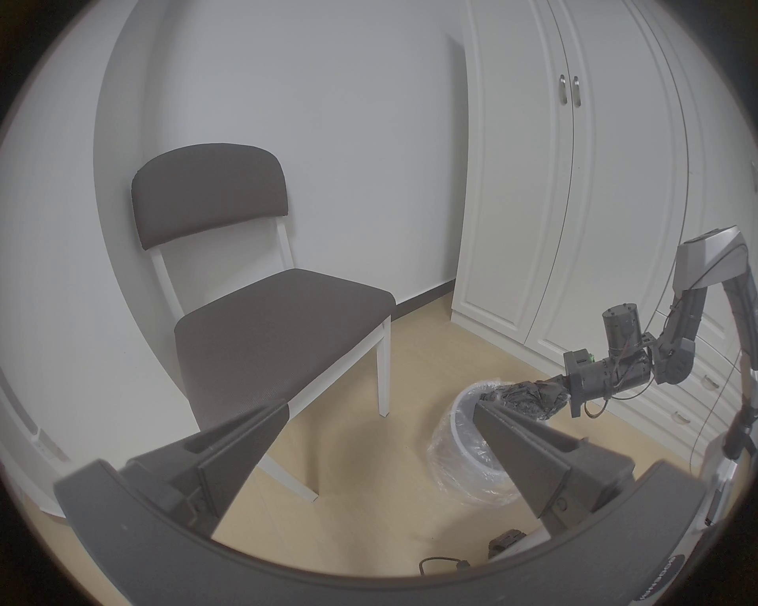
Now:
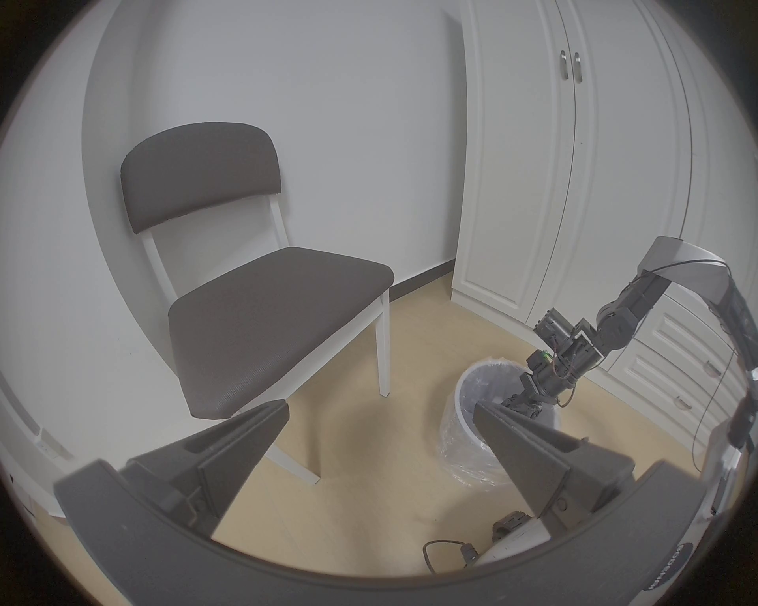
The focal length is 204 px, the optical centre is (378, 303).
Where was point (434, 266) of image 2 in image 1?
[434, 286]
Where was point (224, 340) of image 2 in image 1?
[233, 362]
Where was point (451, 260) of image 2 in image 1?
[451, 281]
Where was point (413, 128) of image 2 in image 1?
[416, 153]
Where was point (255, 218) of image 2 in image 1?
[261, 239]
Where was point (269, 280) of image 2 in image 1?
[275, 303]
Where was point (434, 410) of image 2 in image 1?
[433, 430]
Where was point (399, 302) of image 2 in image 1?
[399, 323]
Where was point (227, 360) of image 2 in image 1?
[236, 382]
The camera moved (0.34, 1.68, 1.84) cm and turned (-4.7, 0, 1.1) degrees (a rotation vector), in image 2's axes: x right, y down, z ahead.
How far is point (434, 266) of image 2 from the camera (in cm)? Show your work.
Match in image 1: (434, 286)
Lens distortion: small
With the camera's turn undone = (434, 286) rotated by (4.7, 0, -1.1) degrees = (434, 268)
Disparity in y = 268 - 266 = 2 px, too small to triangulate
Depth ≈ 122.1 cm
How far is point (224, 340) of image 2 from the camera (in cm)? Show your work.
Match in image 1: (233, 362)
Lens distortion: too large to triangulate
Depth ≈ 23.1 cm
